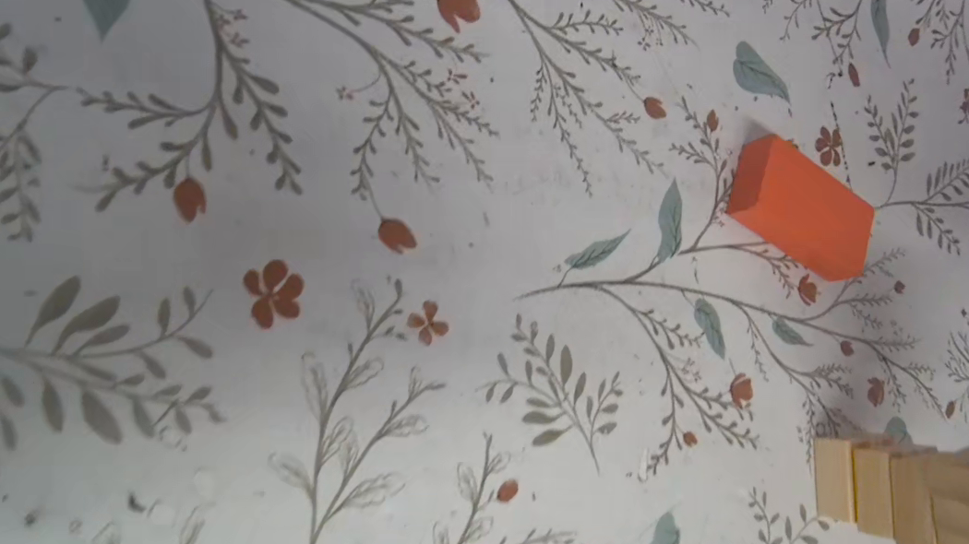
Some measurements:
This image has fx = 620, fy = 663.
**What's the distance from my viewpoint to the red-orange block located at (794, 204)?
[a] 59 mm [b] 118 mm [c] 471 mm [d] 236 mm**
d

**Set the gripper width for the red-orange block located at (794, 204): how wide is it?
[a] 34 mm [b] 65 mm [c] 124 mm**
a

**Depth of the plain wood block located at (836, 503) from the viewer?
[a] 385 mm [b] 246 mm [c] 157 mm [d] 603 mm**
b

